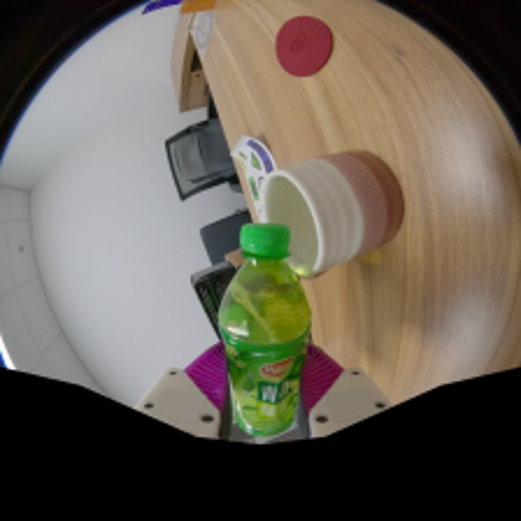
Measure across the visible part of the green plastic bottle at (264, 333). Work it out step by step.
True size ≈ 4.6 cm
Endpoints: (219, 333), (308, 333)
Size in the image = 308 - 219 = 89 px
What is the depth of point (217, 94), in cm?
33.5
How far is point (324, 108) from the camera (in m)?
0.138
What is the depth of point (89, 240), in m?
1.118
